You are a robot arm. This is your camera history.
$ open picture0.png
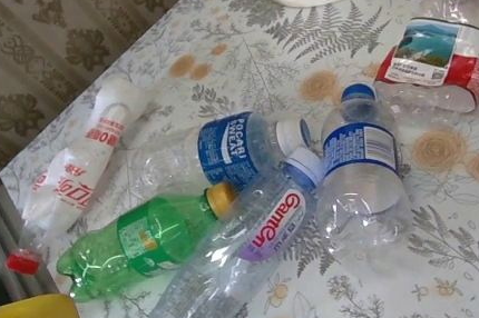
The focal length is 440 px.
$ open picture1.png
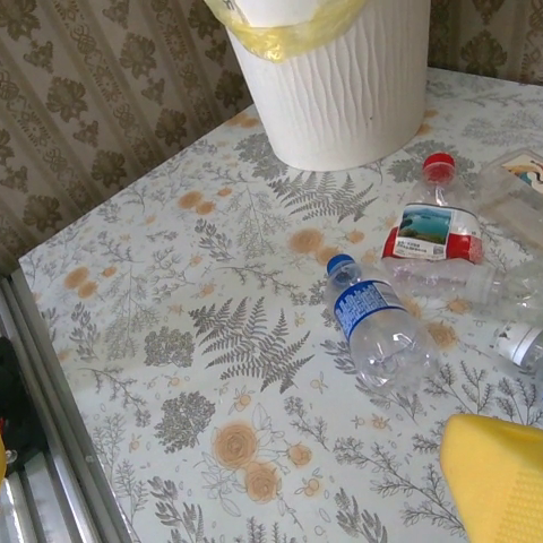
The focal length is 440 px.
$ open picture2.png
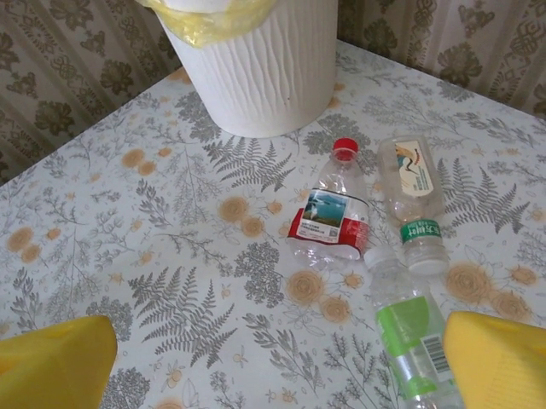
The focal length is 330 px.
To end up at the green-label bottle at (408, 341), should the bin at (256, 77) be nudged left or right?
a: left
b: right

b

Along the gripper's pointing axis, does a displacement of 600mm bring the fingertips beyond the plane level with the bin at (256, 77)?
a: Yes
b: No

a

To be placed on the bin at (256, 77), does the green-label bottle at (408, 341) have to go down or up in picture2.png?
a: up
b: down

a

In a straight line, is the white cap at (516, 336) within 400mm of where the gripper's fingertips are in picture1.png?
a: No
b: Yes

b

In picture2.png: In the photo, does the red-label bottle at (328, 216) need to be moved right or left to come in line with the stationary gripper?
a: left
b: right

a

